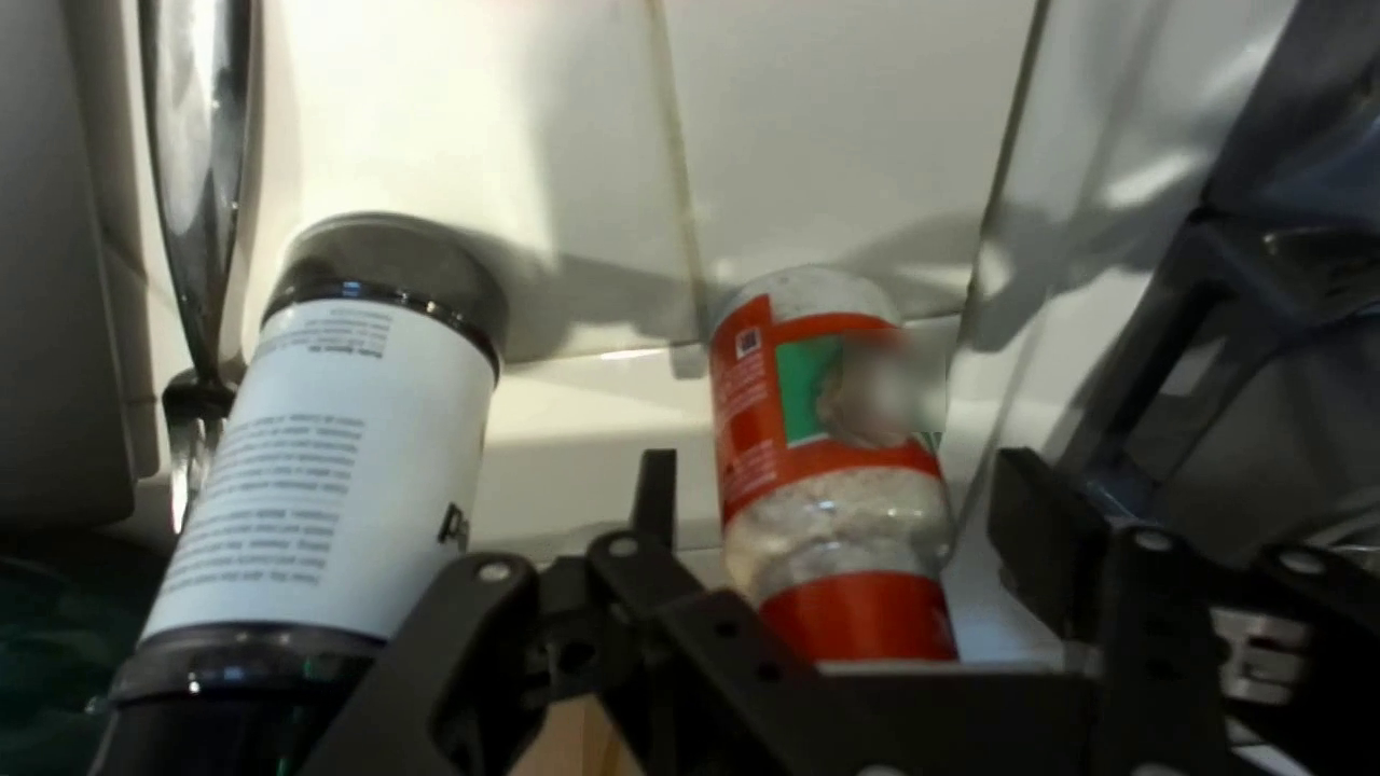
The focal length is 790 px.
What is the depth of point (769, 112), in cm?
13.7
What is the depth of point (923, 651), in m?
0.12
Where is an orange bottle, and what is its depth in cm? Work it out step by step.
Pixel: (825, 486)
Opposite edges: (717, 474), (937, 459)
Size in pixels = sqrt((937 - 717)^2 + (474 - 459)^2) = 221 px
Actual size: about 4.2 cm
Depth = focal length * actual size / size in pixels = 790 * 4.2 / 221 = 15.0 cm
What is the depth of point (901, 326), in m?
0.17
